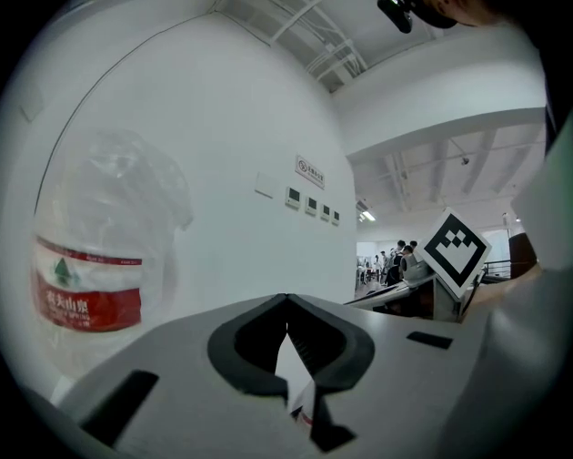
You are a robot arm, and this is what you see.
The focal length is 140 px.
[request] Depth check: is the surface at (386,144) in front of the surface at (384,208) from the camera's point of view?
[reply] Yes
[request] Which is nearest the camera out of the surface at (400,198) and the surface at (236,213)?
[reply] The surface at (236,213)
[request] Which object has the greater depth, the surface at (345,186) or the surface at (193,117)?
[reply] The surface at (345,186)
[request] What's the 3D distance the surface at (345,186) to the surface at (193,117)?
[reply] 109.6 centimetres
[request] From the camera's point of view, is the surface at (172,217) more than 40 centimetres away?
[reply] No
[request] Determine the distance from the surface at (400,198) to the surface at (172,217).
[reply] 561.7 centimetres
